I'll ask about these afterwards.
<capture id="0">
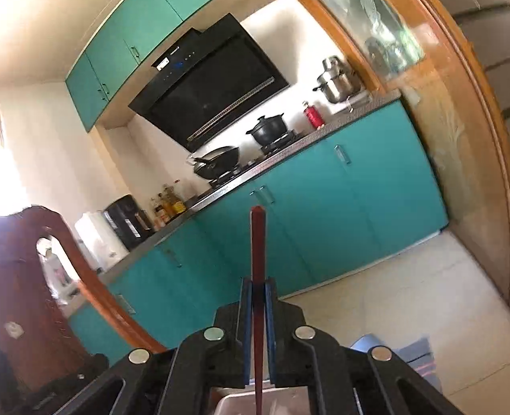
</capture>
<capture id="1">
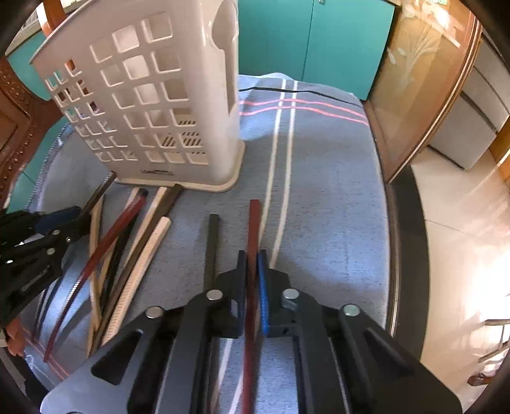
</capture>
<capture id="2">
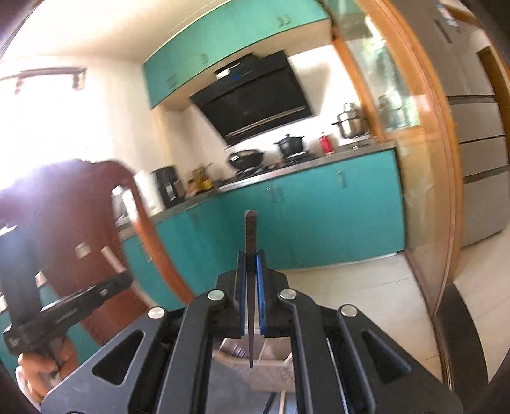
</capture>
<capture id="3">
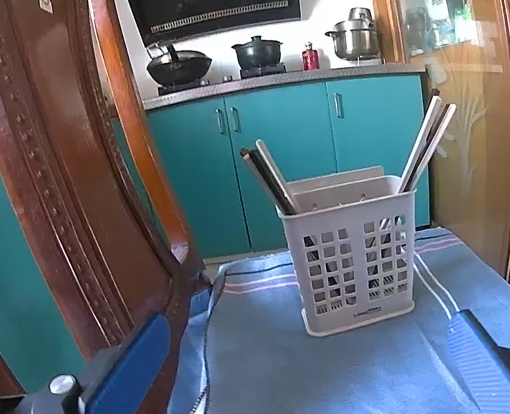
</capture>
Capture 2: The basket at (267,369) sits 25.0 cm from the camera.
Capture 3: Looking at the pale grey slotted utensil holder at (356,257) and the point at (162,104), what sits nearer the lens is the pale grey slotted utensil holder at (356,257).
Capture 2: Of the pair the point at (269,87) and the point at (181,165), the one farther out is the point at (181,165).
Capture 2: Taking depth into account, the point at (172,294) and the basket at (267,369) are 81.3 cm apart.
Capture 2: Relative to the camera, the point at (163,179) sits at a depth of 129.3 cm.
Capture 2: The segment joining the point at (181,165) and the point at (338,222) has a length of 150.1 cm.
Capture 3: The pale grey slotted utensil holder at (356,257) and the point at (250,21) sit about 168.8 cm from each other.
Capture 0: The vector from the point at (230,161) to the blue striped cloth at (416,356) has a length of 138.4 cm.
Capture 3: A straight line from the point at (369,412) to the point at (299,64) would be 179.0 cm long.
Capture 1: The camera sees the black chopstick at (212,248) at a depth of 12.6 cm.
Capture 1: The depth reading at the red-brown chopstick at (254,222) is 13.1 cm.
